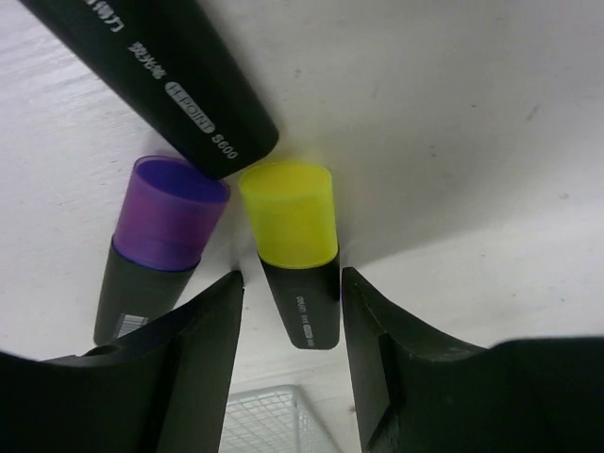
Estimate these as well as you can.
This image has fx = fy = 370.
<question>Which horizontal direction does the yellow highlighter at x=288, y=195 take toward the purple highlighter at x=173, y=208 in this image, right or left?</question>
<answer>left</answer>
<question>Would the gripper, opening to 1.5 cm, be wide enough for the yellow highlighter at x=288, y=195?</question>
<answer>no</answer>
